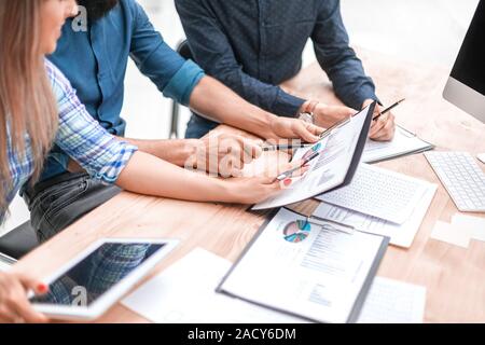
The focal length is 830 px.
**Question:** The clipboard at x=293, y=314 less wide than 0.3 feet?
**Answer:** no

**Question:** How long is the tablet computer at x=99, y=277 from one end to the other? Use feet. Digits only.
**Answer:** 0.8

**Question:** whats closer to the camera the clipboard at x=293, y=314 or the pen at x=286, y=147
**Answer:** clipboard

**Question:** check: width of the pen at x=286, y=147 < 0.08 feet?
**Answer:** yes

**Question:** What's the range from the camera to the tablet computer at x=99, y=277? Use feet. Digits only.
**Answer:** 4.3

